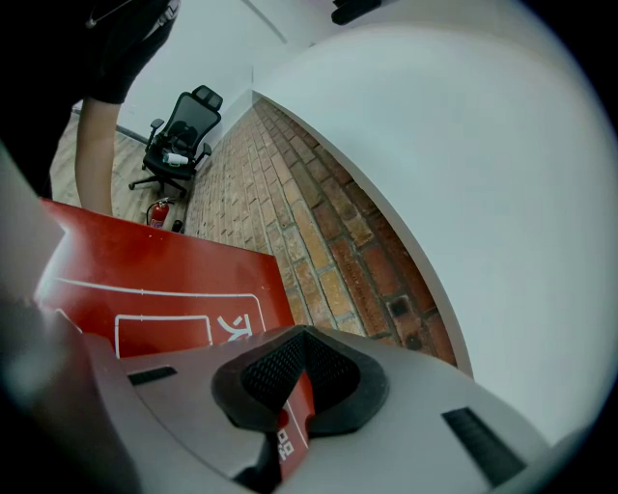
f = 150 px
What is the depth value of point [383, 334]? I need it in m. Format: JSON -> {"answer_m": 0.260}
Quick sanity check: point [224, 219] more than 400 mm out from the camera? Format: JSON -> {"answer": true}
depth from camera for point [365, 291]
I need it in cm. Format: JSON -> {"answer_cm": 30.0}
